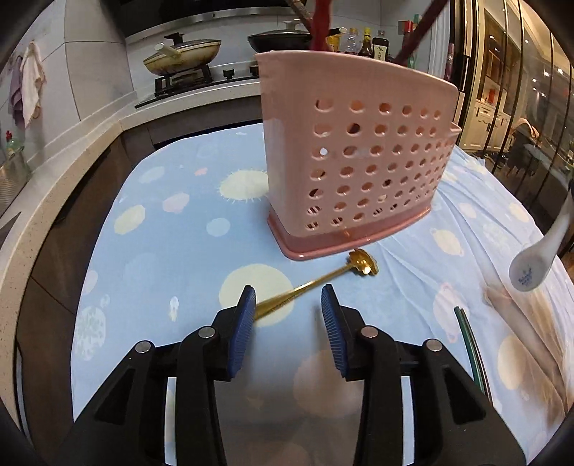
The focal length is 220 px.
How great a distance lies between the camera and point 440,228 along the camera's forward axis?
0.197 metres

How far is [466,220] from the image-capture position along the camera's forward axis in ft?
0.669

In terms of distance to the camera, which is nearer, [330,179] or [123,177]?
[330,179]

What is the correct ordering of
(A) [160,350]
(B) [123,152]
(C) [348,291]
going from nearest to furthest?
(A) [160,350] < (C) [348,291] < (B) [123,152]

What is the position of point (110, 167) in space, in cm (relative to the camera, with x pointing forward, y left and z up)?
(41.0, 45.0, 16.5)

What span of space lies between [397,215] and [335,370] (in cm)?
14.1

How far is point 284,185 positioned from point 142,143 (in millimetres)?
628

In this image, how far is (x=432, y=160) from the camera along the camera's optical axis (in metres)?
0.155

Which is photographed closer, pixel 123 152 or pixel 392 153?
pixel 392 153

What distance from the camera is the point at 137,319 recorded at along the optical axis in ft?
0.434

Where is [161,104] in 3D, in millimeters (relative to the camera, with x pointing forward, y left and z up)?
(461, 345, 352)

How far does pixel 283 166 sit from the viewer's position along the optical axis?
12.6cm

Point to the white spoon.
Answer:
(526, 280)

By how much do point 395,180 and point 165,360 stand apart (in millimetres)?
175

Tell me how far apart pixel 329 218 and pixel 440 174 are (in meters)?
0.142

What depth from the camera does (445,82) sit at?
3.69 inches

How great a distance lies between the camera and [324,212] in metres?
0.149

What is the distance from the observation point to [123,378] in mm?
47
